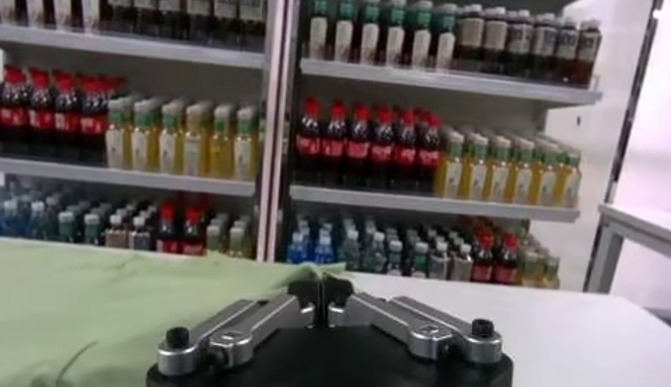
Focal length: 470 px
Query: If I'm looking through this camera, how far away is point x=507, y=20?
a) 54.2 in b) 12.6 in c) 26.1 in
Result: a) 54.2 in
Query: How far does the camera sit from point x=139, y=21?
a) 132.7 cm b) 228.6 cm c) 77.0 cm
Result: a) 132.7 cm
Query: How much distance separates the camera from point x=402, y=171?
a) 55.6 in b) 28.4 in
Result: a) 55.6 in
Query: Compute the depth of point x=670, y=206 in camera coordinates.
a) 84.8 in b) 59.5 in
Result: a) 84.8 in
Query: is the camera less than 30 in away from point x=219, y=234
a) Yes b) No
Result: b) No
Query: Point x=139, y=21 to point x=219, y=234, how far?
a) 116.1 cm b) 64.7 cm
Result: b) 64.7 cm
